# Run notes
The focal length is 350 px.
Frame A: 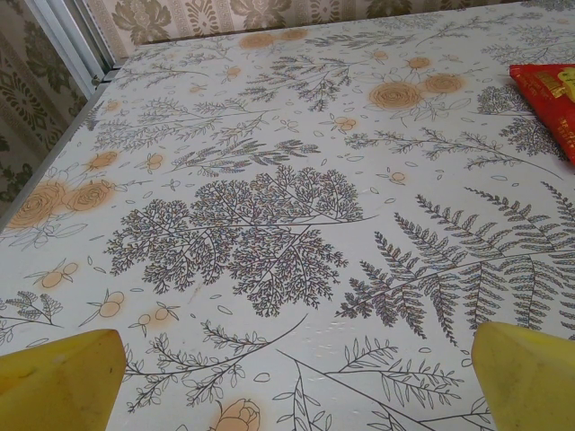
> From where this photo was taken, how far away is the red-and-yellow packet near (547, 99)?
23.2 cm
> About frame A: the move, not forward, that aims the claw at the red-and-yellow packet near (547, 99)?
Right 16.9 cm, up 4.1 cm
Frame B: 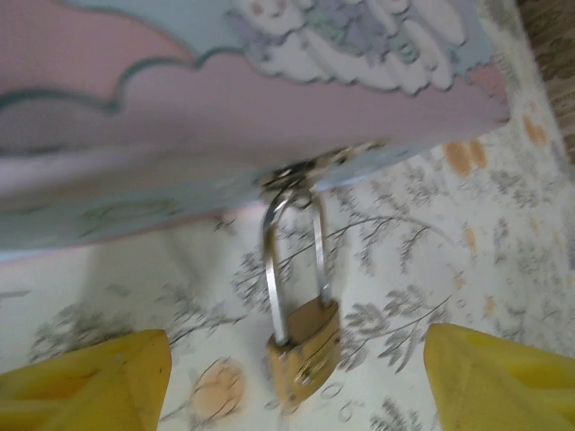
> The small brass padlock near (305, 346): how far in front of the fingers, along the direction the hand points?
1.0 cm
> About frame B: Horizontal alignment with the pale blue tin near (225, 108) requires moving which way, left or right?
Left
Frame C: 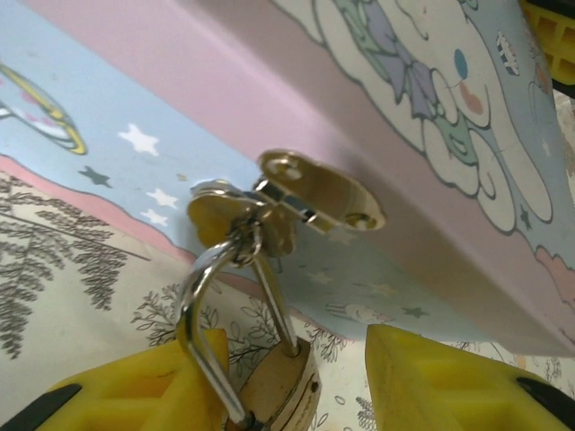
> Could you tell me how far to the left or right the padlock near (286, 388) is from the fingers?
Left 0.3 cm
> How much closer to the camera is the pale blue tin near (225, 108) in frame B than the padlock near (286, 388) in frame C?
4.7 cm
